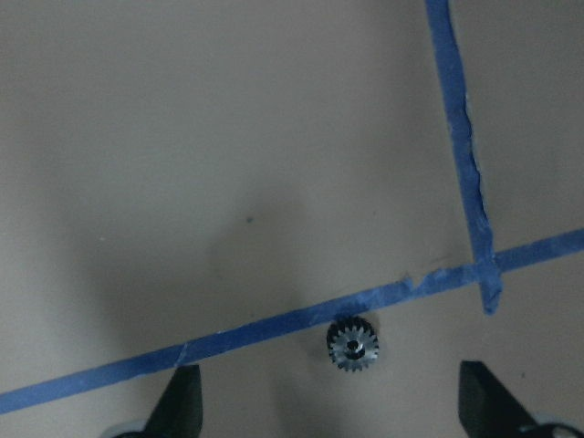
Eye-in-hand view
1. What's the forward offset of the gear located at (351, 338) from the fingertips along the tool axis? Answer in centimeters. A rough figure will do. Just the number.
2
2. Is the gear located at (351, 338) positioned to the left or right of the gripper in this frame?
right
